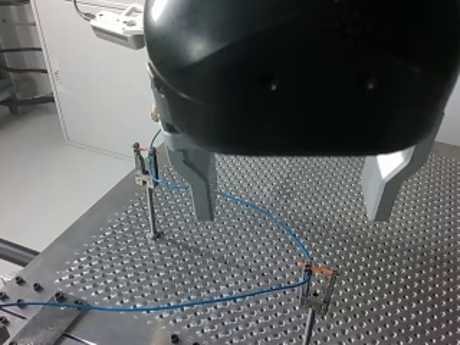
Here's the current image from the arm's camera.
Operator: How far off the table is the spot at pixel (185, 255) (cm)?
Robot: Its height is 0.0 centimetres.
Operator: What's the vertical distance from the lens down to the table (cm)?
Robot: The camera is at 49.3 centimetres.
